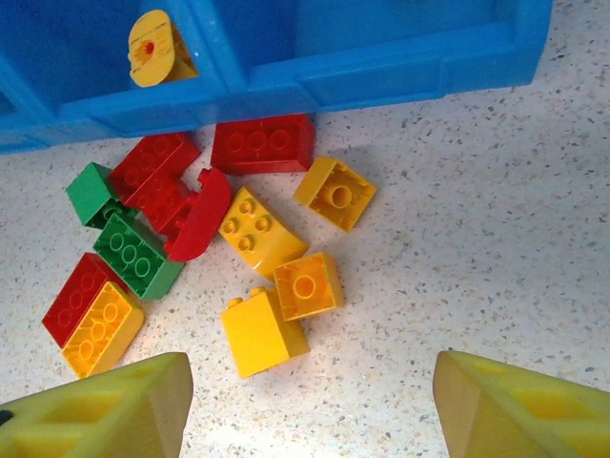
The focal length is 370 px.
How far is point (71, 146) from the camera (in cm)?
33.4
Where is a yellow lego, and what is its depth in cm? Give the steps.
Location: (263, 341)
Endpoints: (248, 298), (276, 364)
Apparent size = √((276 - 248)² + (364 - 298)²) = 72 px
Physical size ≈ 3.8 cm
Distance = focal length · physical size / apparent size = 370 · 3.8 / 72 = 19.5 cm
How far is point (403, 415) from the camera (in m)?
0.196
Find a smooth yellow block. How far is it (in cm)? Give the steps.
Location: (109, 326)
Endpoints: (82, 320), (125, 349)
Apparent size = √((125 - 82)² + (349 - 320)²) = 52 px
Physical size ≈ 3.7 cm
Distance = focal length · physical size / apparent size = 370 · 3.7 / 52 = 26.3 cm
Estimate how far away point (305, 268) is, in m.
0.211
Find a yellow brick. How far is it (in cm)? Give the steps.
Location: (331, 188)
Endpoints: (307, 174), (363, 210)
Apparent size = √((363 - 307)² + (210 - 174)²) = 67 px
Physical size ≈ 3.9 cm
Distance = focal length · physical size / apparent size = 370 · 3.9 / 67 = 21.5 cm
